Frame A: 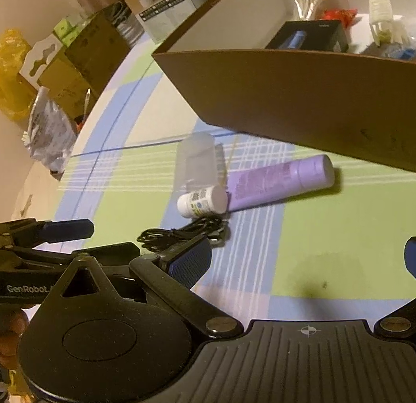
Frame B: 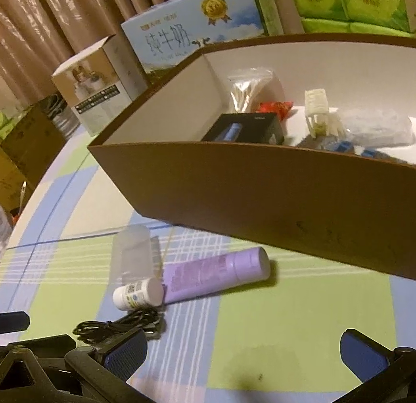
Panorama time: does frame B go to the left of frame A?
no
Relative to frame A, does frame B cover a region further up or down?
up
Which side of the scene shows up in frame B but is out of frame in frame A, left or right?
right
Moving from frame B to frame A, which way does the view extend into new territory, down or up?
down
